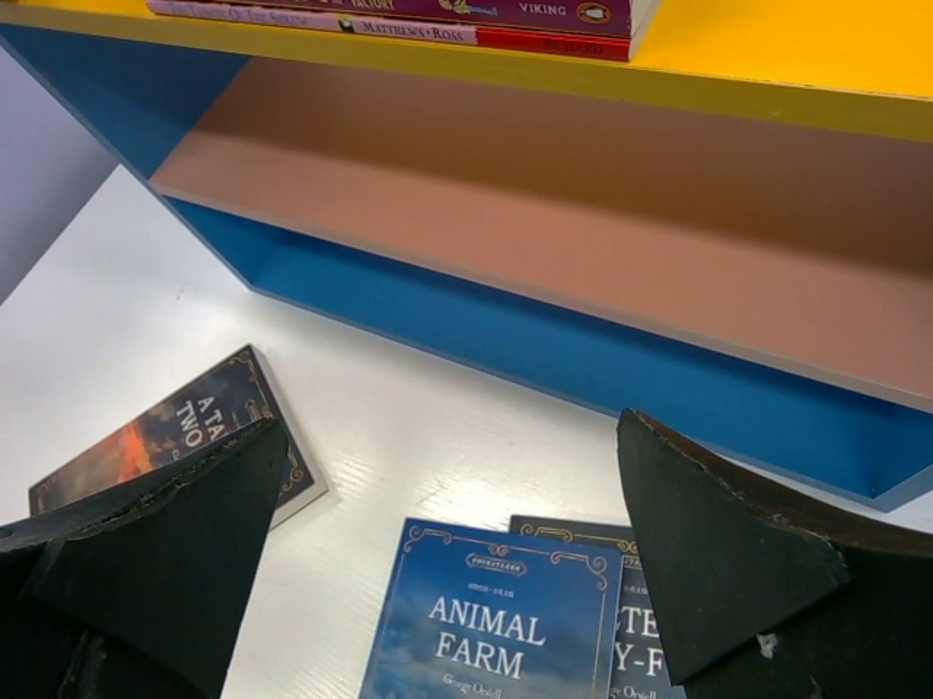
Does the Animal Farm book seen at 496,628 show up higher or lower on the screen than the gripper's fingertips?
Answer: The Animal Farm book seen at 496,628 is lower in the picture.
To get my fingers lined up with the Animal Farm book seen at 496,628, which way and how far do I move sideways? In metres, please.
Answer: Measured left/right from the fingertips, the Animal Farm book seen at 496,628 sits 0.021 m to the right.
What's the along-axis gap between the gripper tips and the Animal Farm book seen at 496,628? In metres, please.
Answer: The axial distance from the jaws to the Animal Farm book seen at 496,628 is 0.008 m.
